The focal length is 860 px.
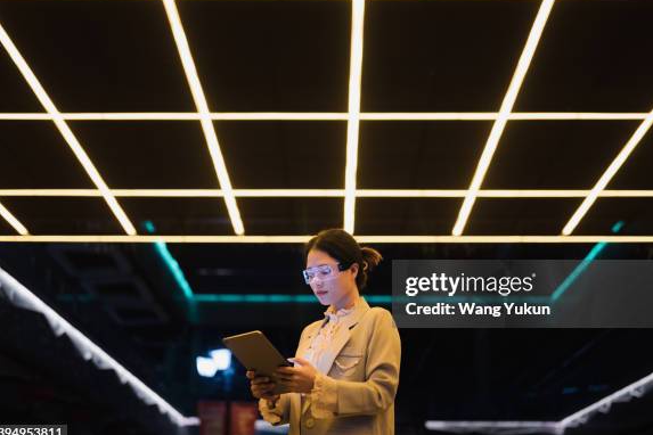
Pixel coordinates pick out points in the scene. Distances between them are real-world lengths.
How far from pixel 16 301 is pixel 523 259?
6177mm

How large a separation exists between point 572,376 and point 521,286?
5385 millimetres

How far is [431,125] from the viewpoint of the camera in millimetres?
7804

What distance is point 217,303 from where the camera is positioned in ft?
43.3

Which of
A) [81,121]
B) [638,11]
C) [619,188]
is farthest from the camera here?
[619,188]

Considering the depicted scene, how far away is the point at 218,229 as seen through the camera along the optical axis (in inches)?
418

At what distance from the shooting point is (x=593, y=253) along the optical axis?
438 inches

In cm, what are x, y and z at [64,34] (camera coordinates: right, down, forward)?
(-192, -134, 631)

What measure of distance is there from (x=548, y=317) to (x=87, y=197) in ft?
18.6

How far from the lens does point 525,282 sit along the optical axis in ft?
35.0

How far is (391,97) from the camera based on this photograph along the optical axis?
7.27m

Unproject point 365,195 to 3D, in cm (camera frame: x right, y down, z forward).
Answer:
(43, -25, 955)

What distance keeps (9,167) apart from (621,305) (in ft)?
23.6

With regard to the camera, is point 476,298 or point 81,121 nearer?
point 81,121

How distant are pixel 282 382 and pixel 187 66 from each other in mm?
4894

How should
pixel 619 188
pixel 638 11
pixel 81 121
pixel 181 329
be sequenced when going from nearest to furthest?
pixel 638 11
pixel 81 121
pixel 619 188
pixel 181 329

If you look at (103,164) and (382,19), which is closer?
(382,19)

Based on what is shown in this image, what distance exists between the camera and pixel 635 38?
20.8 ft

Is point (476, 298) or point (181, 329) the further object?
point (181, 329)

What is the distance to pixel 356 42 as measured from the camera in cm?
640

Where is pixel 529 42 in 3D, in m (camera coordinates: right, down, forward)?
(1.51, -1.30, 6.40)

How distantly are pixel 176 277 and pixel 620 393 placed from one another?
744cm

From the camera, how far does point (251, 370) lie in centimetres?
229
